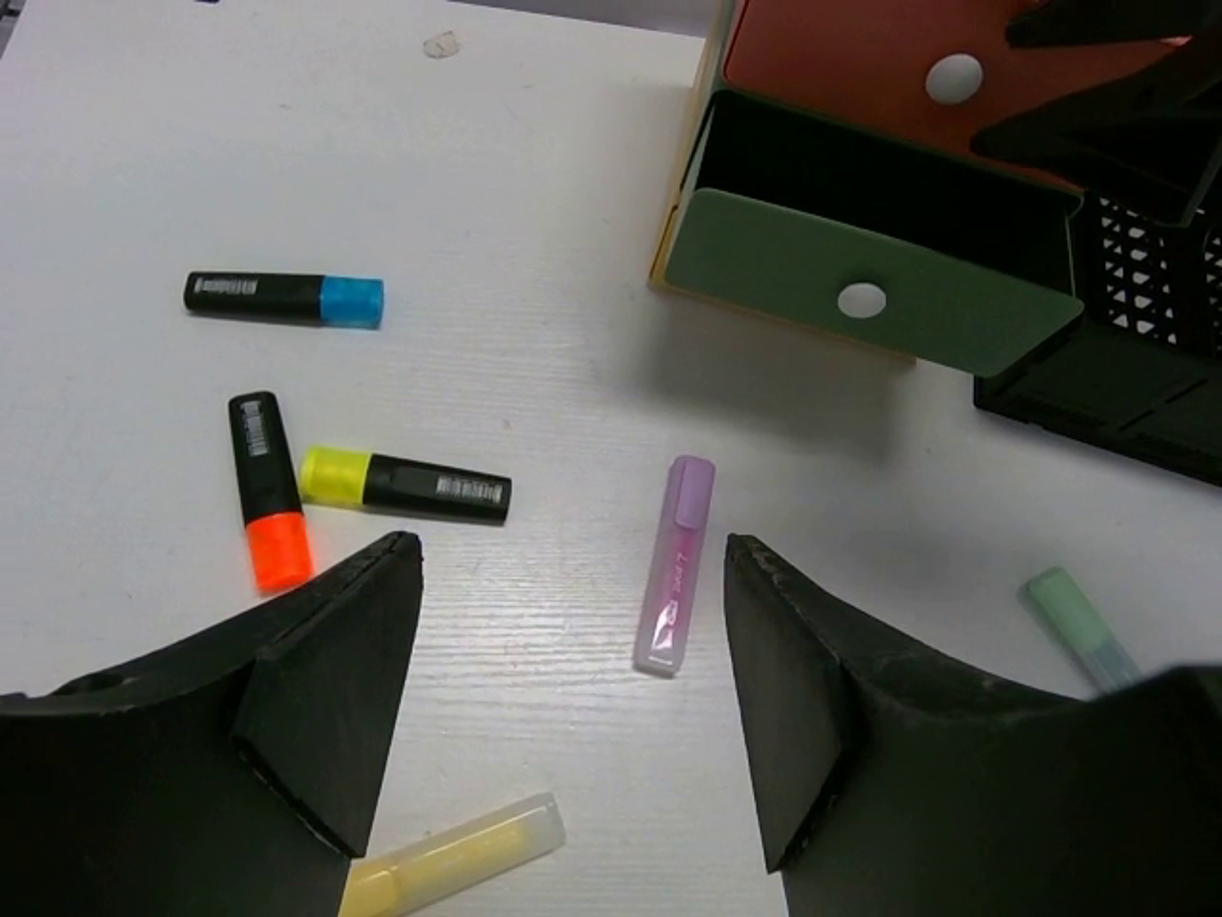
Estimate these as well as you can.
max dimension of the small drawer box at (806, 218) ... 179 millimeters
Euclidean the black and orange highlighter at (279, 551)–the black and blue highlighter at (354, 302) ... 146 millimeters
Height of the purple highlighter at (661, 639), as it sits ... 16 millimeters
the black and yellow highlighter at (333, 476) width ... 25 millimeters
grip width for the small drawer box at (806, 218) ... 93 millimeters
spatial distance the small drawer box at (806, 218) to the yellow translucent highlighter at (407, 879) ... 326 millimeters
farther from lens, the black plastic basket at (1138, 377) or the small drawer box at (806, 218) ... the black plastic basket
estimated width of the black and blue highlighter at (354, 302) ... 25 millimeters
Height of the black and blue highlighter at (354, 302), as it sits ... 18 millimeters
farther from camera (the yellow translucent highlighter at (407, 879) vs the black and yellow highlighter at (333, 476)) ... the black and yellow highlighter
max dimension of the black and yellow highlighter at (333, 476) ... 104 millimeters
